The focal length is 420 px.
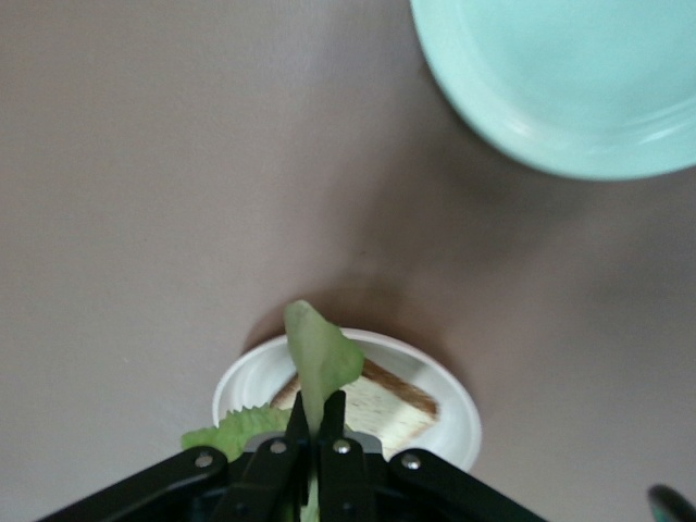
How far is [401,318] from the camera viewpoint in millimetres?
286

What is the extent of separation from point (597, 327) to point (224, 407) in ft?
0.893

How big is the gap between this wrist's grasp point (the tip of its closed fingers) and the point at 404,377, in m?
0.148

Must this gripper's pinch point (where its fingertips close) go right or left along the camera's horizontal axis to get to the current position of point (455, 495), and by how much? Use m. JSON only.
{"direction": "right", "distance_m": 0.035}

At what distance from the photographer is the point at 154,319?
12.24 inches

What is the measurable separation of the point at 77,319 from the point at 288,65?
0.825 ft

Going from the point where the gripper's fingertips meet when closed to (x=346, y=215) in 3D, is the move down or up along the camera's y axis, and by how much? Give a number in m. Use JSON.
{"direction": "up", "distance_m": 0.088}

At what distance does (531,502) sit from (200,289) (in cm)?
34.2

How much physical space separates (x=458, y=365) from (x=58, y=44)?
311 mm

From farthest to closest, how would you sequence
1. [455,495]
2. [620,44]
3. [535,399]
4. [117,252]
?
[535,399]
[117,252]
[620,44]
[455,495]

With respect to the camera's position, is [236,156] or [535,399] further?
[535,399]

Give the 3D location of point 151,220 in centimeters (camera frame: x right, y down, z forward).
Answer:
(-12.8, -2.7, 26.9)

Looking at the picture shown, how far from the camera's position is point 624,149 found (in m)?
0.201

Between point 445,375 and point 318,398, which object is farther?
point 445,375

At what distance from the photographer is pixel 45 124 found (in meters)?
0.244

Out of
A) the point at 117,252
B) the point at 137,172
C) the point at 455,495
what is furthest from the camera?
the point at 117,252

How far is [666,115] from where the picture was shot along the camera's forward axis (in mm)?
198

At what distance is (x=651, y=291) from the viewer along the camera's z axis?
25.6 centimetres

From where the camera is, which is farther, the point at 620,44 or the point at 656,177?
the point at 656,177

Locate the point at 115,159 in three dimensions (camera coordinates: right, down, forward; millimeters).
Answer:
(-141, -62, 250)

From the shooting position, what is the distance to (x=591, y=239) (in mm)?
243

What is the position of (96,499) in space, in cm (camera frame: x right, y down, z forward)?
(-5.8, 5.4, 9.5)

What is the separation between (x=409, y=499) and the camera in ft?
0.340

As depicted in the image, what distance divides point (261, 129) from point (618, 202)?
0.659ft

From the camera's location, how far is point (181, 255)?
280 mm

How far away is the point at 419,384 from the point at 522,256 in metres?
0.118

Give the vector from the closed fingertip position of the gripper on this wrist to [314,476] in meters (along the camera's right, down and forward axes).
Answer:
(0.000, 0.007, -0.034)
